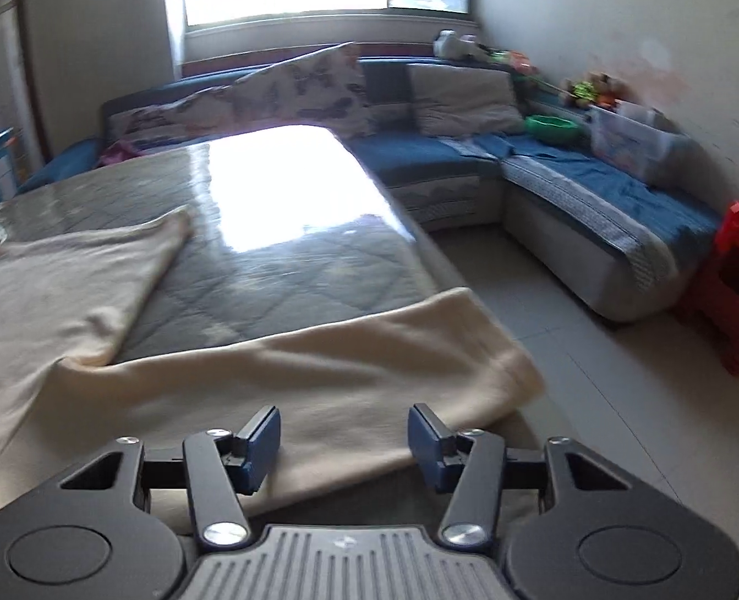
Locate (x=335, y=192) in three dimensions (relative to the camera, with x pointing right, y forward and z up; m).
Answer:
(-0.033, 0.390, 0.106)

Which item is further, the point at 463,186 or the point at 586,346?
the point at 463,186

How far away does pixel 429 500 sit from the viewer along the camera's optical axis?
0.470 feet

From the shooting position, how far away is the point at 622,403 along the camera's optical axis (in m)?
0.98

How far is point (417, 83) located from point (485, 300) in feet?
4.08

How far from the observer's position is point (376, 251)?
295mm

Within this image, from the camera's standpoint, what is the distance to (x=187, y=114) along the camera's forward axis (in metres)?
1.59

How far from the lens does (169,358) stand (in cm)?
18.9

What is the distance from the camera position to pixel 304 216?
346mm

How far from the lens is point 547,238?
4.699 ft

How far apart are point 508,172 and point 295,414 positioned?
1.58 metres

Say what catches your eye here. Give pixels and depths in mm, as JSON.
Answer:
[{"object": "blue corner sofa", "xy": [592, 193], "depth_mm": 1244}]

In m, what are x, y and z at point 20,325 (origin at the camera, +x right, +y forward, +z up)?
(-0.261, 0.223, -0.016)

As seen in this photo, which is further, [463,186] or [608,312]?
[463,186]

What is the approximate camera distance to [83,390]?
0.17m

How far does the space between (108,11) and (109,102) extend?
1.670 ft

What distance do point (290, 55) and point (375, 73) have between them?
61.4 centimetres

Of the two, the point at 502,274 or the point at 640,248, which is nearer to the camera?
the point at 640,248
